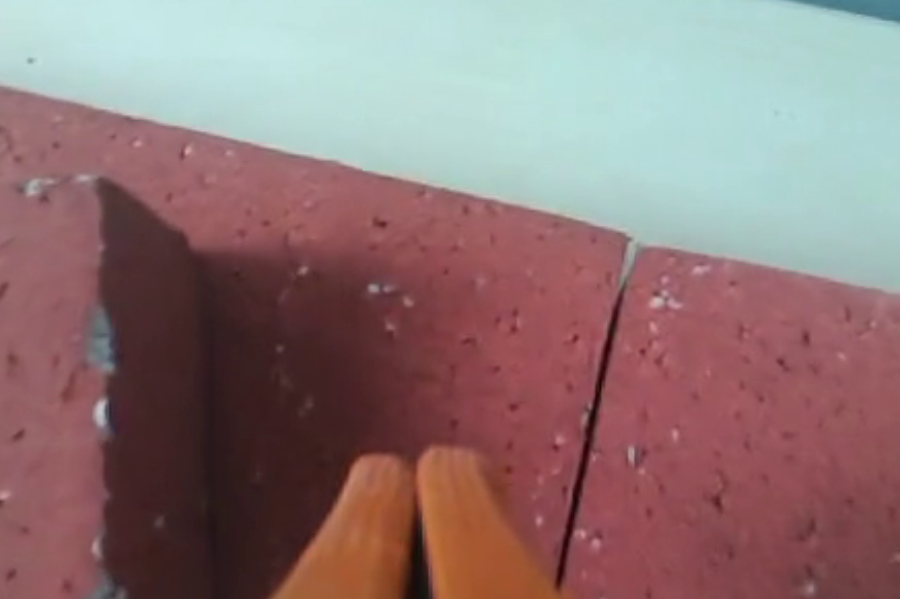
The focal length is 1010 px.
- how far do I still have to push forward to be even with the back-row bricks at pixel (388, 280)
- About 3.2 in
